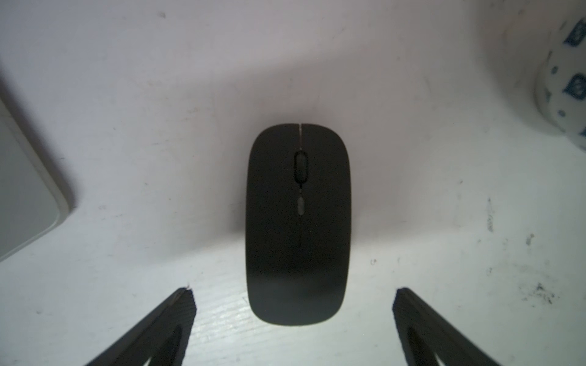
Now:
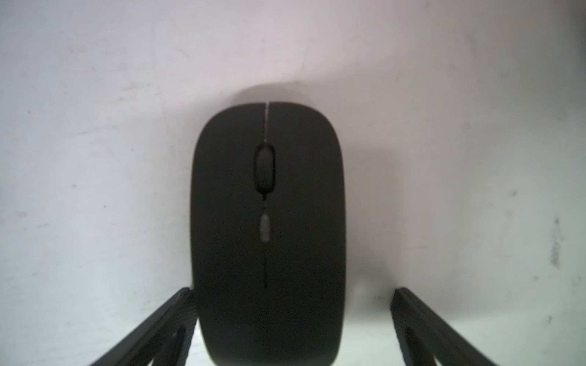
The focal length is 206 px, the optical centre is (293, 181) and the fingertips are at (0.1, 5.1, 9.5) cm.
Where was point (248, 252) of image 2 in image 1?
[288, 223]
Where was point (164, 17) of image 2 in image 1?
[220, 63]
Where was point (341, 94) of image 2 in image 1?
[344, 117]
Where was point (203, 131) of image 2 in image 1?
[255, 142]
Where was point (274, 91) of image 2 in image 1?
[299, 115]
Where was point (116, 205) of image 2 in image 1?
[179, 198]
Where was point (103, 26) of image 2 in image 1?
[175, 69]
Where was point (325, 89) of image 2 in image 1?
[333, 113]
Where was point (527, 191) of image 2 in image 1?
[469, 180]
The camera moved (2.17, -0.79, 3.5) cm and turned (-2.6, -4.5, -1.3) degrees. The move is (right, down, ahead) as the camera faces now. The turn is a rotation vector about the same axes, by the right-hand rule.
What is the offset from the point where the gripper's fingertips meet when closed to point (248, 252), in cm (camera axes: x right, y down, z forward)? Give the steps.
Match in image 1: (288, 223)
Lens distortion: small
Corrected for the turn = (288, 223) rotated by (2.6, 4.5, 1.3) degrees = (303, 213)
Shift in x = 303 - 248 = 55 px
Pixels from centre = 303 - 293 = 10 px
Depth = (focal length · move right - pixels from centre · move ahead) / shift = (206 · 2.17 - 10 · 3.5) / 55 = (447.02 - 35) / 55 = 412.02 / 55 = 7.5 cm
Right of the camera ≈ -1.6 cm
Down from the camera ≈ 2.4 cm
Offset = (right, down, depth) - fingertips = (-1.6, 2.4, 7.5) - (0.1, 5.1, 9.5) = (-1.7, -2.7, -2.0) cm
Between the fingers? no
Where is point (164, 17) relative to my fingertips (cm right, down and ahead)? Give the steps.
Match in image 1: (220, 63)
Lens distortion: small
Corrected for the turn = (220, 63) rotated by (2.6, 4.5, 1.3) degrees = (239, 52)
Shift in x = 239 - 164 = 75 px
Pixels from centre = 239 - 293 = -54 px
Depth = (focal length · move right - pixels from centre · move ahead) / shift = (206 · 2.17 - (-54) · 3.5) / 75 = (447.02 - (-189)) / 75 = 636.02 / 75 = 8.5 cm
Right of the camera ≈ -5.3 cm
Down from the camera ≈ -6.3 cm
Offset = (right, down, depth) - fingertips = (-5.3, -6.3, 8.5) - (0.1, 5.1, 9.5) = (-5.4, -11.4, -1.0) cm
Between the fingers? no
